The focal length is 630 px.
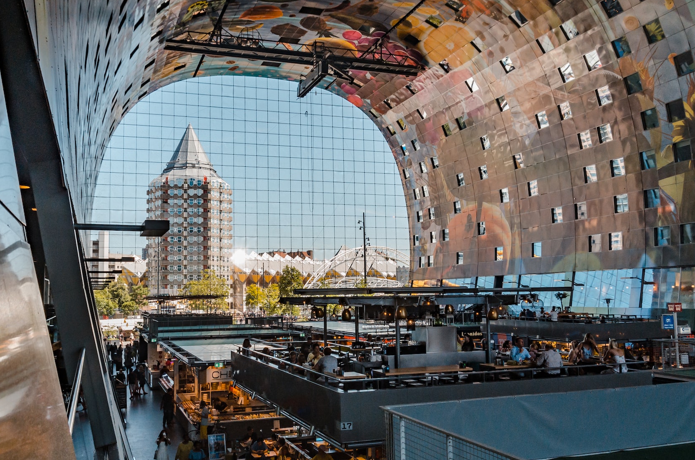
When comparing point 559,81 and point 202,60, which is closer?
point 559,81

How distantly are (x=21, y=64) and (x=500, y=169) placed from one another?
37.7 meters

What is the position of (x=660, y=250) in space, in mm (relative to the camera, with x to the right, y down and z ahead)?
(14510, 928, 29020)

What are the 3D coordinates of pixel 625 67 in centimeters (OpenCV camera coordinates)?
(1294, -755, 2908)

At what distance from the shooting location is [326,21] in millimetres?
34528

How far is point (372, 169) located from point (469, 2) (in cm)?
3646

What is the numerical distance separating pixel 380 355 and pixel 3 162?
1669 cm

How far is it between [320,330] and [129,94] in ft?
56.6

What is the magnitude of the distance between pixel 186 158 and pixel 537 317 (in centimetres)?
4215

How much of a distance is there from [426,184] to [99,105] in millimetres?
34827

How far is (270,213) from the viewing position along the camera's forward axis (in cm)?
6537

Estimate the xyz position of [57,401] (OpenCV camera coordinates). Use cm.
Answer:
(-60, 36, 132)

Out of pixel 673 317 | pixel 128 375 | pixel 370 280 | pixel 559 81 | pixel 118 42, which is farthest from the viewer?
pixel 370 280

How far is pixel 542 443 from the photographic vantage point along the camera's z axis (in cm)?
964

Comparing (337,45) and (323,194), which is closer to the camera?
(337,45)

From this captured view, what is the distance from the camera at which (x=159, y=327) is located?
3683 centimetres

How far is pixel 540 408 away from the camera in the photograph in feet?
31.6

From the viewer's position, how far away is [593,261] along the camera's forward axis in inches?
1292

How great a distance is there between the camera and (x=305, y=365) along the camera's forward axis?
15.0 metres

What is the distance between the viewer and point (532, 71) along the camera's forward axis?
33.2 meters

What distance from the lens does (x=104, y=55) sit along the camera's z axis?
11287 mm

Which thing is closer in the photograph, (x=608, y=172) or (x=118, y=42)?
(x=118, y=42)

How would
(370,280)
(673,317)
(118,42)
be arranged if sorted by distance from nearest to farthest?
1. (118,42)
2. (673,317)
3. (370,280)
